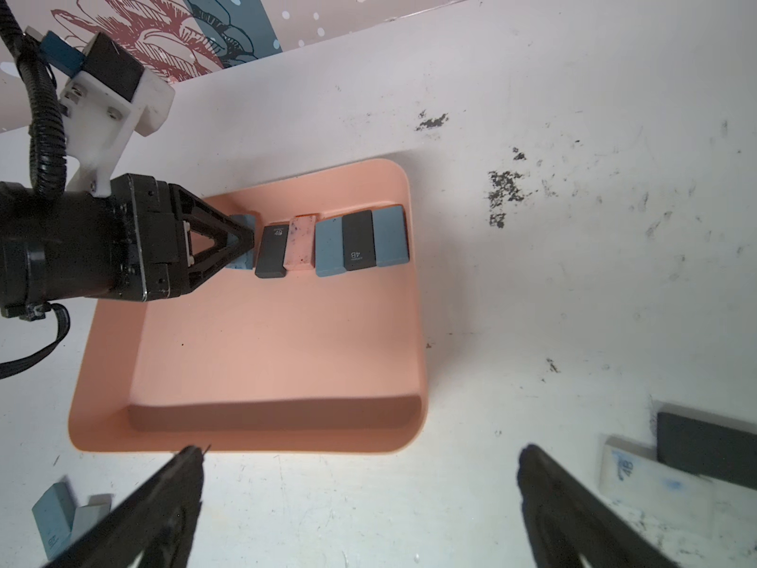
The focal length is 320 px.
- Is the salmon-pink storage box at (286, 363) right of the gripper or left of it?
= left
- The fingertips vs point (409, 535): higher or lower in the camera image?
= higher
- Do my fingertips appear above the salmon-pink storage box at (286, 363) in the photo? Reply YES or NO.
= NO
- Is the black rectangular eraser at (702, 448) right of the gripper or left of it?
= right
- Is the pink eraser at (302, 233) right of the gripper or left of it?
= left
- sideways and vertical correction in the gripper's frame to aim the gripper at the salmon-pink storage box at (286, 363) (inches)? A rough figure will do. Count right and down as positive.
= (-2, 3)
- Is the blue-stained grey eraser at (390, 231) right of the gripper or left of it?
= right
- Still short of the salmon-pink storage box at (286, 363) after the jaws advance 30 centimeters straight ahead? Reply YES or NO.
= NO
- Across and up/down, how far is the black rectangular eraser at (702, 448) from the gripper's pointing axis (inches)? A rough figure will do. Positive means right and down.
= (7, 2)
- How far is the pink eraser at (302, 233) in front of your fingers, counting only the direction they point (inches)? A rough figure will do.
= 8
